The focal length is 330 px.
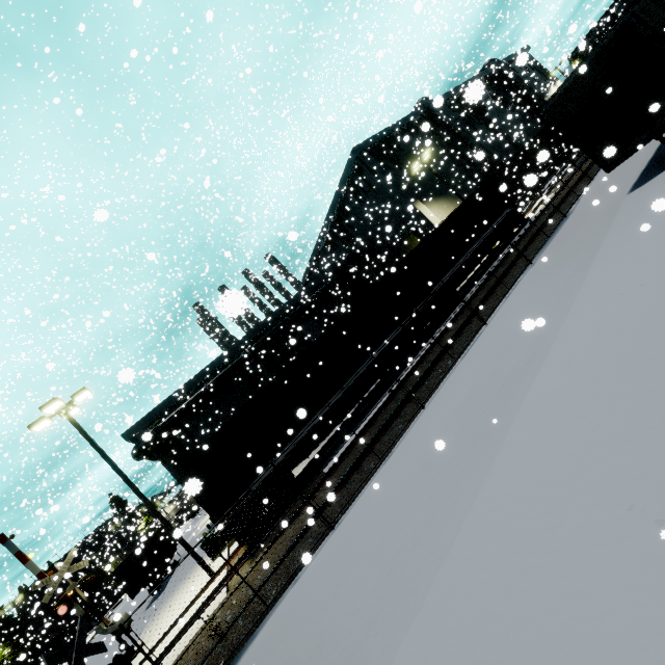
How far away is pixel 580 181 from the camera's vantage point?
19.1 metres

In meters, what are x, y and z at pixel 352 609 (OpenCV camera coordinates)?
(0.33, 4.50, 5.40)

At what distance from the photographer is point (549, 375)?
18.5 feet

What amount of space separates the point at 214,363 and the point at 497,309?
82.3 feet

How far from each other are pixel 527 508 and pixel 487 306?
34.8ft

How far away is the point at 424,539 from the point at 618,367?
3.89m

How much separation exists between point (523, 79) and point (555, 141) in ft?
39.8

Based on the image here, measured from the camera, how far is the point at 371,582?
18.3 feet

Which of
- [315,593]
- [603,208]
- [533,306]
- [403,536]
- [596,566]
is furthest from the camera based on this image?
[603,208]

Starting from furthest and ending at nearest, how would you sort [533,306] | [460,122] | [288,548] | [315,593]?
[460,122] > [533,306] > [288,548] > [315,593]

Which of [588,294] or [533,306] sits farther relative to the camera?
[533,306]

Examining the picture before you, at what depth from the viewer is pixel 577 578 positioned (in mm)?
2809

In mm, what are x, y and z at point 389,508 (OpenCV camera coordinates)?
(1171, 3642, 6875)

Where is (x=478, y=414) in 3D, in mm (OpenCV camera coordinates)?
(3223, 1801, 7340)

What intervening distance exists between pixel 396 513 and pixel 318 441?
774 cm

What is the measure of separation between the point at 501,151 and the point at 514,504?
152 ft

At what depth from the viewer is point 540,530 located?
11.3 ft

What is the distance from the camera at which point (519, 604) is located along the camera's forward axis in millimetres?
3010

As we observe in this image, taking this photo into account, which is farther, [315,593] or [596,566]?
[315,593]

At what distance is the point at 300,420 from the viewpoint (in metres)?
14.2

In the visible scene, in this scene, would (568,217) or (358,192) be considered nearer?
(568,217)

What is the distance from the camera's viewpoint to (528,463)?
4.35 meters

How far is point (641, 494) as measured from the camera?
115 inches
